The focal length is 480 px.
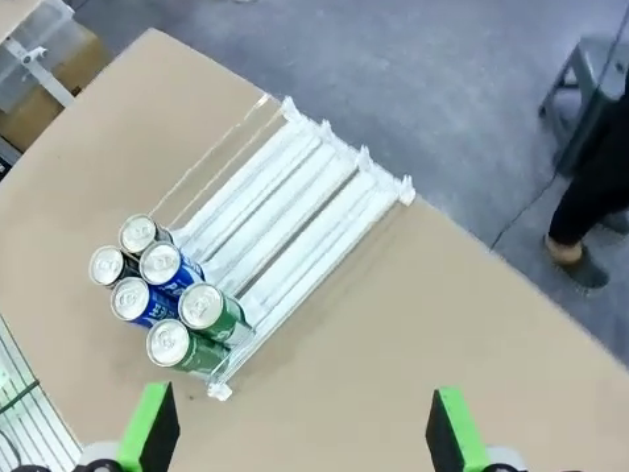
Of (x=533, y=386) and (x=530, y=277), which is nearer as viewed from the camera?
(x=533, y=386)

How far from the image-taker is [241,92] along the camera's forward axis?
30.35 inches

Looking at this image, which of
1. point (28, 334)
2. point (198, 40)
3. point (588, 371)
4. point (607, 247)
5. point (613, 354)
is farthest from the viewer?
point (198, 40)

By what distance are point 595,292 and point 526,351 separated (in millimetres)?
1029

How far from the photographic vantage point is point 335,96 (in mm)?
1813

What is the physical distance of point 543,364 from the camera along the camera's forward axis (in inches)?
20.85

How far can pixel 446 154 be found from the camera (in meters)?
1.645

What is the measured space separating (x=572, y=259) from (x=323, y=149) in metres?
1.042

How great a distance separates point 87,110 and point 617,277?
5.353 feet

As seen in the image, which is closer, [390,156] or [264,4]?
[390,156]

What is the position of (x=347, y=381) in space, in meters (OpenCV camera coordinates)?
(0.042, 0.180, 0.568)

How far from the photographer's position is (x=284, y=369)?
1.928 ft

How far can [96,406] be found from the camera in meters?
0.614

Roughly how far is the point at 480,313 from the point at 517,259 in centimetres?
101.4

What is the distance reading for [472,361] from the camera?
54.8 centimetres

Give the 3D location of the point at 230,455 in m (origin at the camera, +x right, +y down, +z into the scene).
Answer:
(-0.107, 0.282, 0.558)

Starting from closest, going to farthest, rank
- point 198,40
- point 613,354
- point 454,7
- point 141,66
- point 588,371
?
1. point 588,371
2. point 141,66
3. point 613,354
4. point 454,7
5. point 198,40

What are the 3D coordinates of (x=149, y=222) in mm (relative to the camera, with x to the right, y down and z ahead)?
(-203, -19, 562)

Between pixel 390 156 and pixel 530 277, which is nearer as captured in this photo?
pixel 530 277

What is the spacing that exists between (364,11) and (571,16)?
96.3 centimetres

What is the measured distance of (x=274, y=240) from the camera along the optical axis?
0.652 m

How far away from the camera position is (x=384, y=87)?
179.1 cm

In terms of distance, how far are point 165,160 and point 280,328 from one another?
0.348 metres
